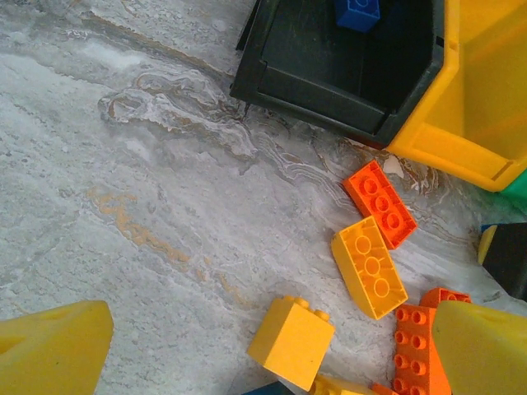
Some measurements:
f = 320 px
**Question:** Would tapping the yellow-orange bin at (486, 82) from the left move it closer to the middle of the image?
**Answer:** No.

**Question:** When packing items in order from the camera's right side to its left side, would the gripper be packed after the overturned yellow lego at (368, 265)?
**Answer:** Yes.

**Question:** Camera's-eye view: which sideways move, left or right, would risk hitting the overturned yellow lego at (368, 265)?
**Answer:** Right.

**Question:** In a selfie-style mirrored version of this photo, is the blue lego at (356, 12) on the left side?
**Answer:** Yes.

